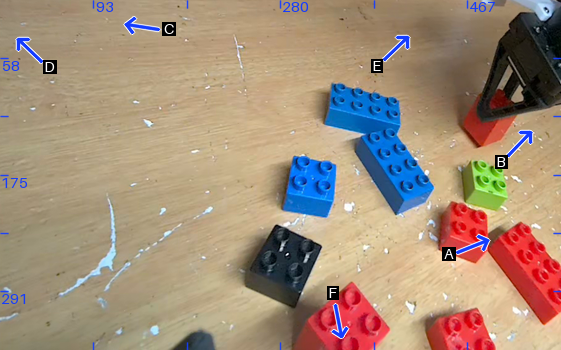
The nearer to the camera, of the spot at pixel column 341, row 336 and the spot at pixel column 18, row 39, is the spot at pixel column 341, row 336.
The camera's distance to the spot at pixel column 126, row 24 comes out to 37.7 cm.
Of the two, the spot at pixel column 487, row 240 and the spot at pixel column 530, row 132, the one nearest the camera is the spot at pixel column 487, row 240.
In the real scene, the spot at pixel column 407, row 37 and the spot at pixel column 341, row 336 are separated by 34.7 cm, point to point.
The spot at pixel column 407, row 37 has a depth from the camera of 45.5 cm.
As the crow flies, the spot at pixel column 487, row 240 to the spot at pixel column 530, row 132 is 18.4 cm.
